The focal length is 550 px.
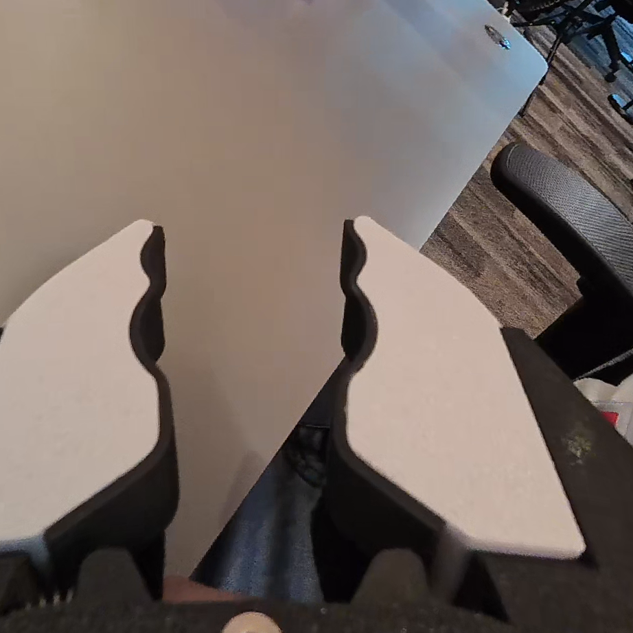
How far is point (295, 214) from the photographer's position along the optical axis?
25.1cm

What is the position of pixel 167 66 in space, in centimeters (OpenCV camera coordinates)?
(-7.2, -12.1, 24.8)

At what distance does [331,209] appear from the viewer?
269 mm

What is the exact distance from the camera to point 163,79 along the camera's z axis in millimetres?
242

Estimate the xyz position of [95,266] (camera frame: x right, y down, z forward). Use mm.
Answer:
(-43, -10, 102)

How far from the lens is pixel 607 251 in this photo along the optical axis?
423 mm

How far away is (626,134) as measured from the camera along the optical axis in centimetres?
341.7

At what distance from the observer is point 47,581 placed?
0.210 ft

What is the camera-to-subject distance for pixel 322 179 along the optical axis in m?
0.28

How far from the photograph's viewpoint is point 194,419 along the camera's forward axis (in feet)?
0.58

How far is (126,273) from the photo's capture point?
0.10 m
